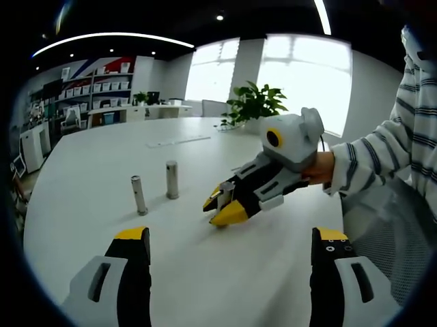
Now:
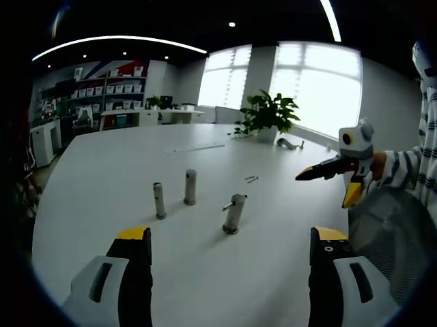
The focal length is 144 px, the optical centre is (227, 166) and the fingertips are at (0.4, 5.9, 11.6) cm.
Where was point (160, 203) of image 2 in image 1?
[140, 198]
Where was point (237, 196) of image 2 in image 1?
[225, 184]
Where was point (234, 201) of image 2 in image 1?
[222, 189]
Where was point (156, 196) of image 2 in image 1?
[135, 190]
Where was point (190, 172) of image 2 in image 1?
[171, 164]
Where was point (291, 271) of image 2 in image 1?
[288, 266]
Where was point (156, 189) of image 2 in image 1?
[134, 182]
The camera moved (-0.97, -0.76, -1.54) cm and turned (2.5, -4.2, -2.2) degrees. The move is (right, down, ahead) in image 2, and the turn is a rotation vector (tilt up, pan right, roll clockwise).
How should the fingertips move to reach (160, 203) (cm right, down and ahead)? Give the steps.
Same point in image 1: (140, 198)
Lens distortion: too large to triangulate
Depth by eye ≈ 20.0 cm
Right of the camera ≈ -10.3 cm
Down from the camera ≈ 5.7 cm
Offset = (right, down, depth) - fingertips = (-10.3, 5.7, 20.0) - (0.4, 5.9, 11.6) = (-10.7, -0.2, 8.4) cm
If I closed now, would that point be between the fingertips? no
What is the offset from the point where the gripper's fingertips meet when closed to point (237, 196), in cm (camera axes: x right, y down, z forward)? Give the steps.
Same point in image 1: (225, 184)
Lens distortion: small
With the camera's turn undone = (225, 184) rotated by (-2.5, 4.2, 2.2) degrees = (235, 191)
Shift in y = 191 - 196 = -5 px, too small to triangulate
Depth by eye ≈ 19.7 cm
Right of the camera = (x - centre x) * depth / focal length = (237 - 227) * 19.7 / 144 = 1.4 cm
Down from the camera = (y - centre y) * depth / focal length = (196 - 166) * 19.7 / 144 = 4.1 cm
Offset = (right, down, depth) - fingertips = (1.4, 4.1, 19.7) - (0.4, 5.9, 11.6) = (1.0, -1.8, 8.1) cm
If I closed now, would that point be between the fingertips? no
